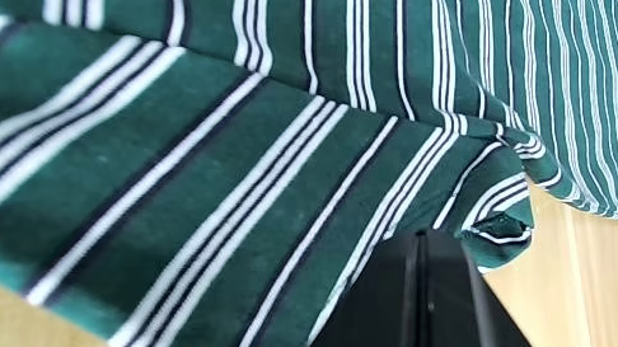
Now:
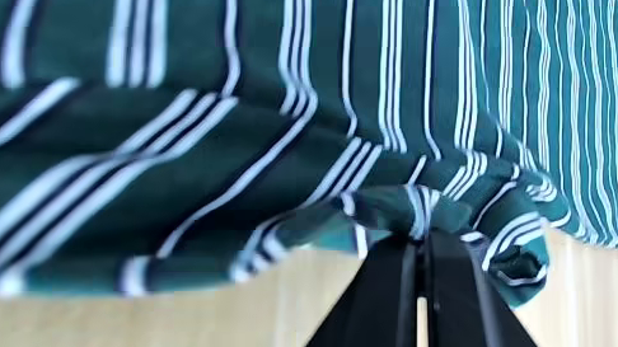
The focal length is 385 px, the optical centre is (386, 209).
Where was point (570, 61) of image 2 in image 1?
[557, 31]
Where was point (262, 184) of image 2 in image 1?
[204, 151]
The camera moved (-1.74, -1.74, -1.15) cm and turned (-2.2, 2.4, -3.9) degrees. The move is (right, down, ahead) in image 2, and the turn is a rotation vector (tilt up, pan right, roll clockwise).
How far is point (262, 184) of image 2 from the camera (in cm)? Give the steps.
Match in image 1: (204, 151)
Lens distortion: small
Corrected for the turn = (204, 151) rotated by (2.2, -2.4, 3.9) degrees = (187, 121)
Shift in x = 187 - 262 = -75 px
Pixels from centre = 187 - 386 = -199 px
Depth = (focal length * move right - pixels from centre * move ahead) / shift = (385 * (-1.74) - (-199) * (-1.15)) / (-75) = (-669.9 - 228.85) / (-75) = -898.75 / (-75) = 12.0 cm
